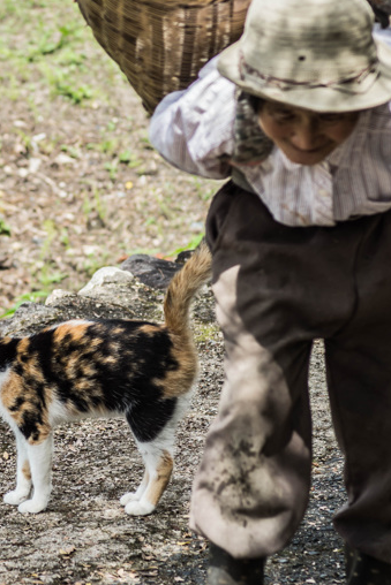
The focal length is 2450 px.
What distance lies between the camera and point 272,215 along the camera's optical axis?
5.21 meters

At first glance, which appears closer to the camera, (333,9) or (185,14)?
(333,9)

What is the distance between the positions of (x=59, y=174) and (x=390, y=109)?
31.6 feet

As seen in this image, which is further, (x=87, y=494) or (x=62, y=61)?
(x=62, y=61)

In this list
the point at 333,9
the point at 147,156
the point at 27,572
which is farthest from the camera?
the point at 147,156

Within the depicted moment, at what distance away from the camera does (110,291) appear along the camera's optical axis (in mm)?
11212

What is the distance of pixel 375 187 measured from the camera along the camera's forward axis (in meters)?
4.97

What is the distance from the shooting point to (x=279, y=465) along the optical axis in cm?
544

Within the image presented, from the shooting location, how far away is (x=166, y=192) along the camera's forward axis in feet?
46.1

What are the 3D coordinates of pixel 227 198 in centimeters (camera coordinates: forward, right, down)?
(547, 7, -21)

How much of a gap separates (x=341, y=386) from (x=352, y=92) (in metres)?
1.18

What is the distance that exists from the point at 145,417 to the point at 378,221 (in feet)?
8.92

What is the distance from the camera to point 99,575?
23.8 feet

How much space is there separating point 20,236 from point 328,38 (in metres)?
9.16

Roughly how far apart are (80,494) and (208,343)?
206 cm

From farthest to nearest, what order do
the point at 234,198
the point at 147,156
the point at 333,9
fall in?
the point at 147,156, the point at 234,198, the point at 333,9

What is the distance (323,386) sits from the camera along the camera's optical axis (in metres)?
9.34

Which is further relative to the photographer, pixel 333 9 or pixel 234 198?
pixel 234 198

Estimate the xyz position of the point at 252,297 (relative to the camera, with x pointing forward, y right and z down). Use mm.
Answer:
(5270, 122, 11)

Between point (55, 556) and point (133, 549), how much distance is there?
0.24 meters

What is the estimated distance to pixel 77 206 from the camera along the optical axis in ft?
46.0

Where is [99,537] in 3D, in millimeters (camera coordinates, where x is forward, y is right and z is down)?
(7741, -302, 773)

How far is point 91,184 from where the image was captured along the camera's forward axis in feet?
46.9
